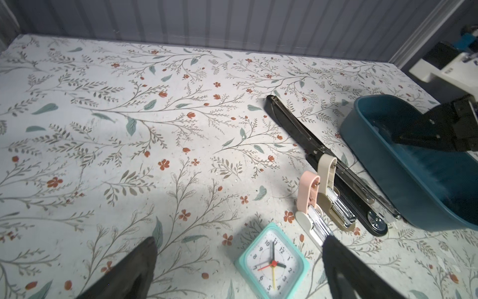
<question>To reach the teal clock, which way would the dark teal tray @ (415, 179) need to slide across the image, right or left?</question>
<answer>Left</answer>
<question>Toward the teal clock, does the dark teal tray @ (415, 179) need to move up or down in the image?</question>
<answer>Down</answer>
